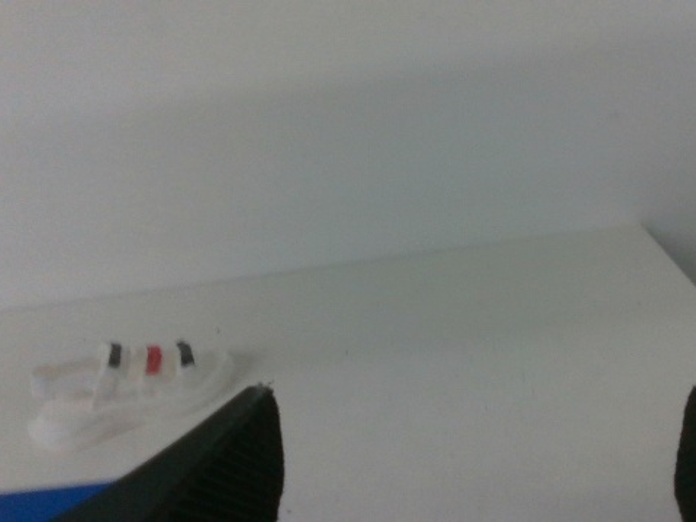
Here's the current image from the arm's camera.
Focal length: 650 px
Which way, and how far, should the hand shift sideways to be centered on the red strap in centimetres? Roughly is fine.
Answer: 21 centimeters left
Robot, how far forward along the approach axis is the red strap from your fingertips in centimetres? Roughly is fine.
Answer: 31 centimeters
